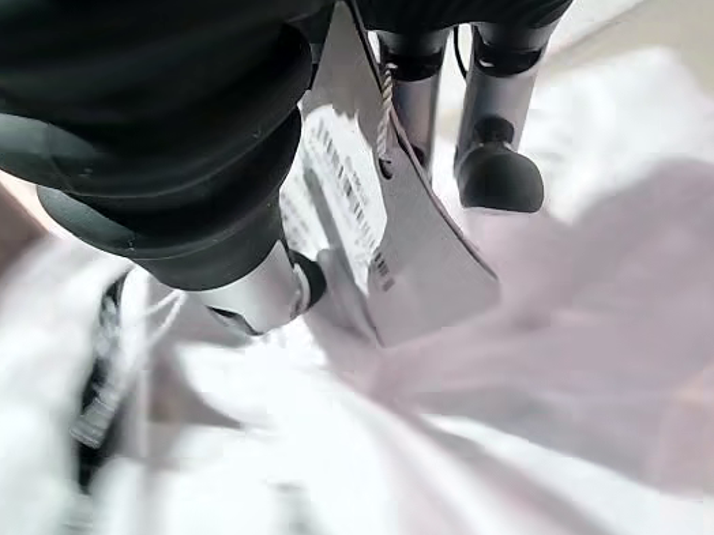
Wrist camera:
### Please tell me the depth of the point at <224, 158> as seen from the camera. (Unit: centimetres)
6.0

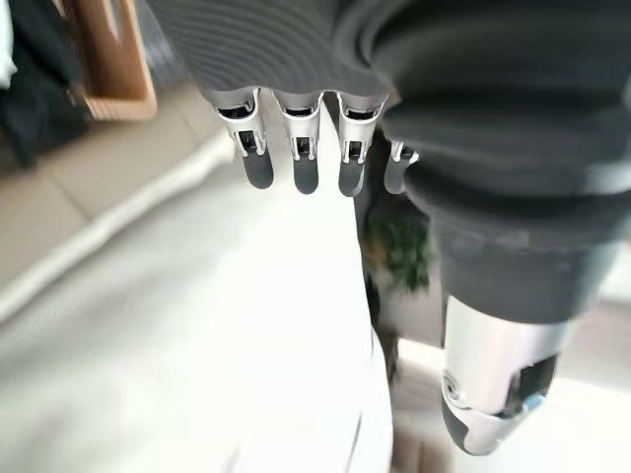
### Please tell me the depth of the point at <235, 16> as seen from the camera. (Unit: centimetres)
6.6

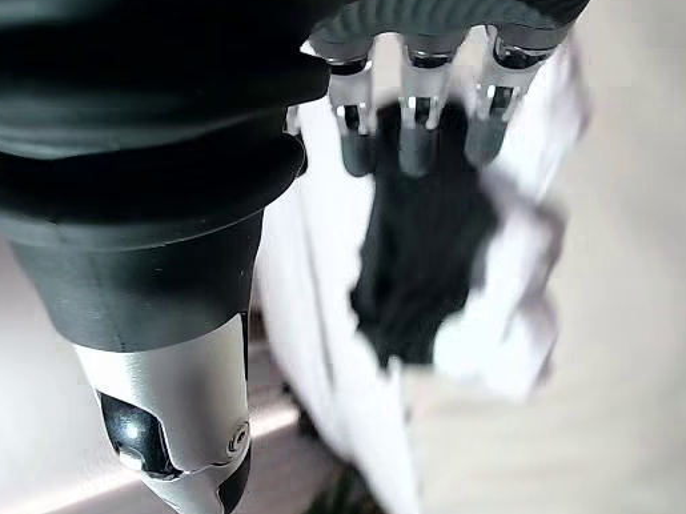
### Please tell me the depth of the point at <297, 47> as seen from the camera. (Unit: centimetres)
6.4

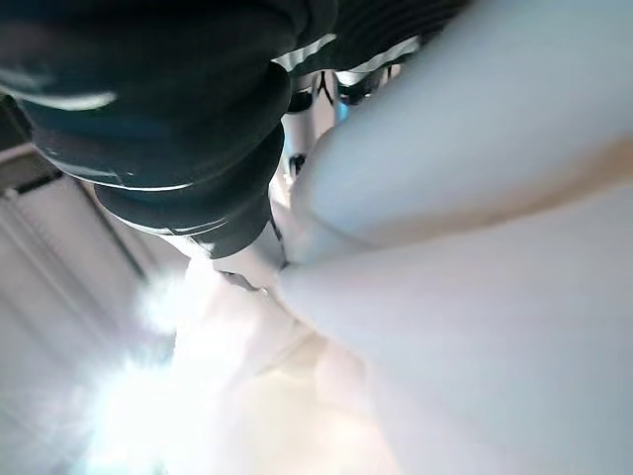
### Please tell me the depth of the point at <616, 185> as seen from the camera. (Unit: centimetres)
6.3

